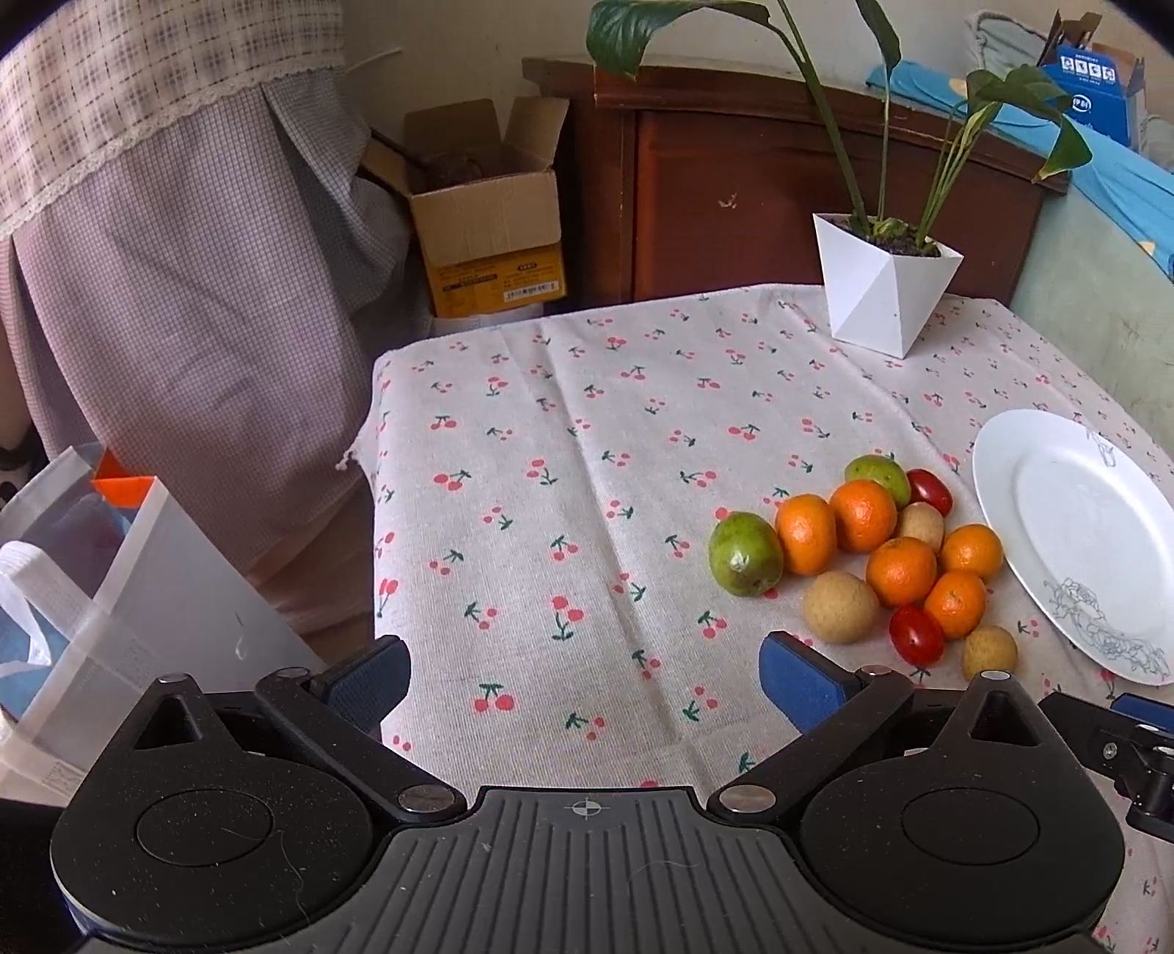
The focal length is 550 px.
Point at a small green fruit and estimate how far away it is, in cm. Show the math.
Position in the image: (743, 544)
Opposite edges: (746, 512), (746, 596)
Size in pixels = 596 - 512 = 84 px
True size ≈ 3.2 cm
Distance = focal length · true size / size in pixels = 550 · 3.2 / 84 = 21.0 cm
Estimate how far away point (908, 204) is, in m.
0.35
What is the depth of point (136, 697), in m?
0.21
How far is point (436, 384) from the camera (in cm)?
30.9
